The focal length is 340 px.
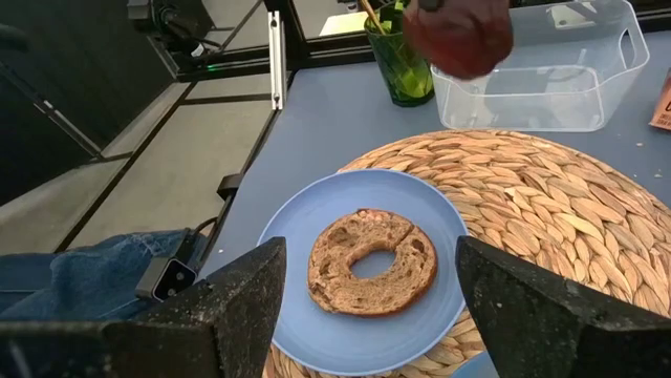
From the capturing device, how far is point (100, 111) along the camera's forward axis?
84.91 inches

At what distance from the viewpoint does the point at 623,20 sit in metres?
0.357

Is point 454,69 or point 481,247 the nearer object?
point 481,247

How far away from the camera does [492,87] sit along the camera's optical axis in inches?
17.55

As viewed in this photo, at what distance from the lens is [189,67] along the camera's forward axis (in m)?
0.678

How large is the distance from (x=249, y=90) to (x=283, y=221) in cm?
209.3

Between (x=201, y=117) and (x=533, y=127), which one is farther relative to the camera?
(x=201, y=117)

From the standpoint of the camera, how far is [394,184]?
341mm

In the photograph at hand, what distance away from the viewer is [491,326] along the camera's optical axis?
0.280ft

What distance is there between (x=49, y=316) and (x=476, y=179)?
0.518 meters

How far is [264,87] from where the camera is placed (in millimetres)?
2221

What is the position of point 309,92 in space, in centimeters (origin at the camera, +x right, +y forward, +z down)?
(-4.3, 55.4, -16.1)

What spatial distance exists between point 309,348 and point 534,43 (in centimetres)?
47.0

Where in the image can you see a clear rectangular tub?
(545, 78)

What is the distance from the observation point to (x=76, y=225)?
1.784m

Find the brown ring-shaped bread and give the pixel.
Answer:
(372, 263)

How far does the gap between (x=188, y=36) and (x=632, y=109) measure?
26.91 inches

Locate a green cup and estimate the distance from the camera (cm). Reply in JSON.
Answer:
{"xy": [404, 63], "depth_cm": 41.5}

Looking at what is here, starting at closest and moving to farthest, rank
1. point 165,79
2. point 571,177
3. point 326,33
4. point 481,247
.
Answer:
point 481,247
point 571,177
point 326,33
point 165,79

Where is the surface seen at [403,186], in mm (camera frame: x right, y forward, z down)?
(66, 337, -5)
